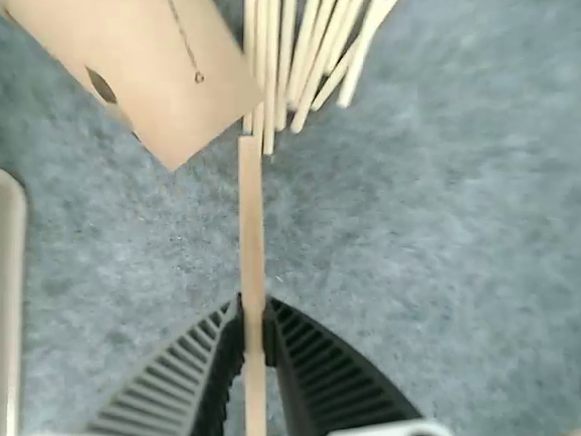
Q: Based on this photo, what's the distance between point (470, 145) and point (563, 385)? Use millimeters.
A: Estimated: 132 mm.
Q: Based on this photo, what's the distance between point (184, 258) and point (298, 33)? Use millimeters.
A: Estimated: 117 mm.
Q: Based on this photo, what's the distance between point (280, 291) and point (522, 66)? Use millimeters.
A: Estimated: 156 mm.
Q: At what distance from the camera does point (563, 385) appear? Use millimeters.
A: About 238 mm.
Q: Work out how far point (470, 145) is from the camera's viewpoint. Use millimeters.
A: It's roughly 220 mm from the lens.
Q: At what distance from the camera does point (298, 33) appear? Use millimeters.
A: That's 209 mm.
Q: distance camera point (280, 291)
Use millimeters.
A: About 220 mm.
